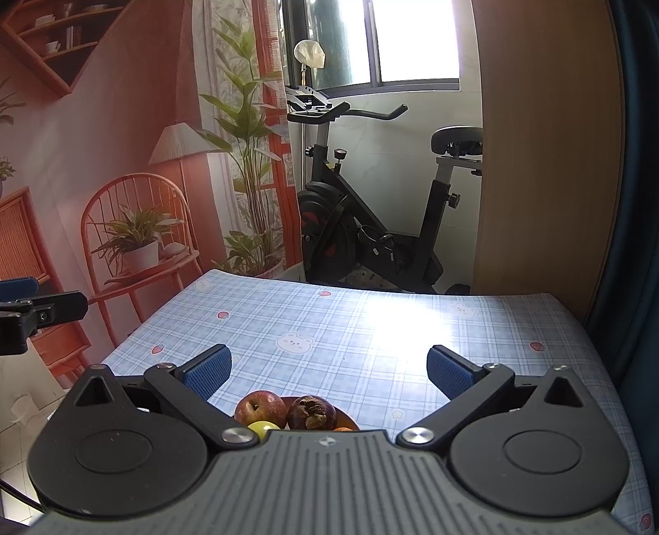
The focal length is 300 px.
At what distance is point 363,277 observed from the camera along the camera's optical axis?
5.003ft

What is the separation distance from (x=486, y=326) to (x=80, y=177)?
112.4 centimetres

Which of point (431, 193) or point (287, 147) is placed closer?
point (431, 193)

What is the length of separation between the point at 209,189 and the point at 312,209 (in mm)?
524

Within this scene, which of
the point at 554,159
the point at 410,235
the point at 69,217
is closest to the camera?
the point at 554,159

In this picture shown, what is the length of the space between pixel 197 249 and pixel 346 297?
0.686m

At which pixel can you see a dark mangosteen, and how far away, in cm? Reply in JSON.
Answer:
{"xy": [311, 411], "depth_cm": 32.6}

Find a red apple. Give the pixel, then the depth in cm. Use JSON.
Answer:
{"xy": [260, 407], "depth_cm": 33.3}

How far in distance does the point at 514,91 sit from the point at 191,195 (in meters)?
1.015

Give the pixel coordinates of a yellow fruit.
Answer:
[263,428]

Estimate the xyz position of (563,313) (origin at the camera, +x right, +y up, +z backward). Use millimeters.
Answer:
(480, -82, -488)

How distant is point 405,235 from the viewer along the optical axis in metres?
1.155

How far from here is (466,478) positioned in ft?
0.136

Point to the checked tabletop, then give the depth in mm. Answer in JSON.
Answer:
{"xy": [370, 329], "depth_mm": 542}

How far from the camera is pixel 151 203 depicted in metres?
0.891

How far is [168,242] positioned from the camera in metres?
0.975

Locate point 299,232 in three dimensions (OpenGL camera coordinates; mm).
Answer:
(-125, 186, -1394)

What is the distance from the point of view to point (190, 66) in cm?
81.4

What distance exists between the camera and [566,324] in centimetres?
45.6

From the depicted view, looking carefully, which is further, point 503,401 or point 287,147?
point 287,147

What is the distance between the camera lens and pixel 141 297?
3.106 feet

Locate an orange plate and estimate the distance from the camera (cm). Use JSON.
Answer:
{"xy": [345, 417], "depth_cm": 34.7}
